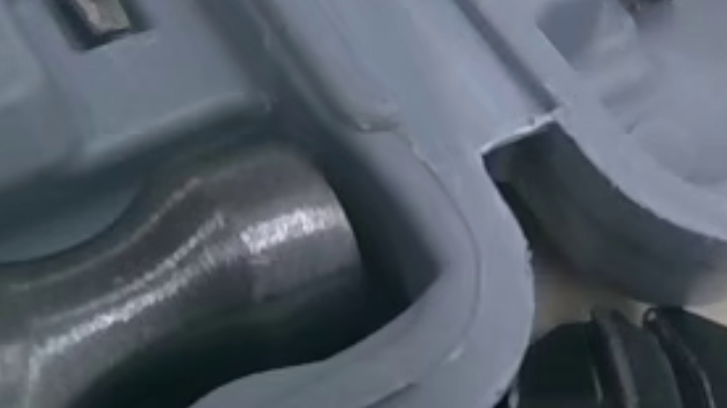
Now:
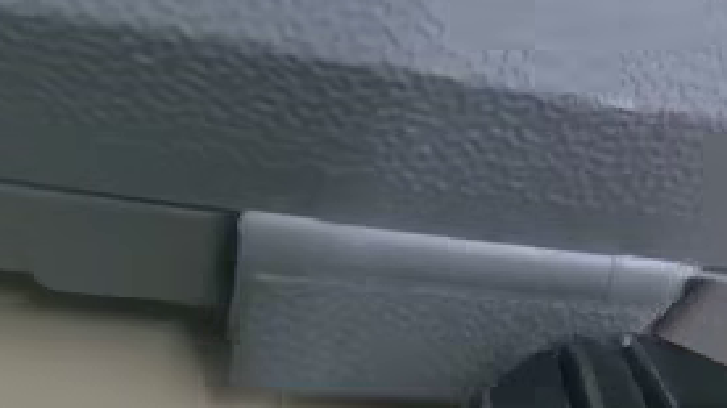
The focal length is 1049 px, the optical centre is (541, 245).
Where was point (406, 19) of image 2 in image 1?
moved
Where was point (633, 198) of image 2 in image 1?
moved
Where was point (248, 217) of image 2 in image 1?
moved
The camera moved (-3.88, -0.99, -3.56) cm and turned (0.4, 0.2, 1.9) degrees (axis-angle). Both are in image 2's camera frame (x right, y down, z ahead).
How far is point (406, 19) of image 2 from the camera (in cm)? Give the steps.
Same point in image 1: it moved, so can't triangulate
Depth ≈ 7.5 cm
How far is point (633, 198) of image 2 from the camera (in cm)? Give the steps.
Same point in image 1: it moved, so can't triangulate
Depth ≈ 8.5 cm
